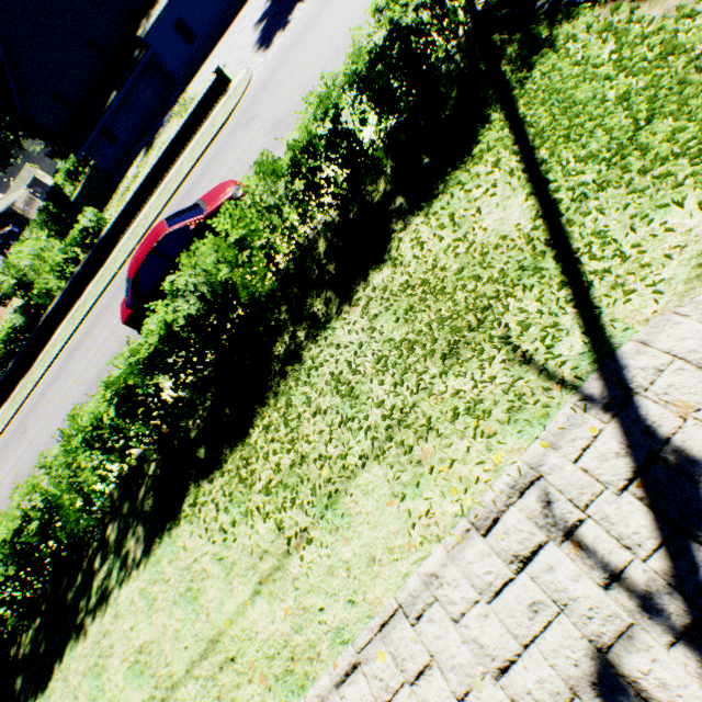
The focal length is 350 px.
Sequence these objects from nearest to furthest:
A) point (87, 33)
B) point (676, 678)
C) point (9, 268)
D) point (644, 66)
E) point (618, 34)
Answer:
point (676, 678) < point (644, 66) < point (618, 34) < point (9, 268) < point (87, 33)

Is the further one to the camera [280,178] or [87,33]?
[87,33]

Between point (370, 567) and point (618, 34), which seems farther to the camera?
point (618, 34)

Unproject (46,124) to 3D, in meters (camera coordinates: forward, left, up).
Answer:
(29.00, 25.15, 18.71)

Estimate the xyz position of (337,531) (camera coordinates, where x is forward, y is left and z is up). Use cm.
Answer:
(445, 17, -229)

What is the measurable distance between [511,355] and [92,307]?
19.0 metres

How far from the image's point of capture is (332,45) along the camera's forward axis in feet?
38.1

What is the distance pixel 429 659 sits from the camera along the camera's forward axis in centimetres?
334

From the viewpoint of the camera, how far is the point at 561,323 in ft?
12.4

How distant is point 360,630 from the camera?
382 centimetres

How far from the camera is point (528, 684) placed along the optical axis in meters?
2.87

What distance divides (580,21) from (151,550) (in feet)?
37.5

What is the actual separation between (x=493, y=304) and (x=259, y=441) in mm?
4276

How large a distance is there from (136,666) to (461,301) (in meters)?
7.56

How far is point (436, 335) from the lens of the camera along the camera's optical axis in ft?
15.6

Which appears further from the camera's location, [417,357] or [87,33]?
[87,33]

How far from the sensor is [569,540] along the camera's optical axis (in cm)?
308

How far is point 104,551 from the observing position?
295 inches

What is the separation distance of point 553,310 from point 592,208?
1.38 m

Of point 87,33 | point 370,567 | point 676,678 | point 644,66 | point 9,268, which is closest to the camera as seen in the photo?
point 676,678

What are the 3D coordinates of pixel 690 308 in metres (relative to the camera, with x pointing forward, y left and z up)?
(3.23, -3.12, 0.39)

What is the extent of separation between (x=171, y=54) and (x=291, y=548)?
36.5 metres

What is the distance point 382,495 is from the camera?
14.1ft
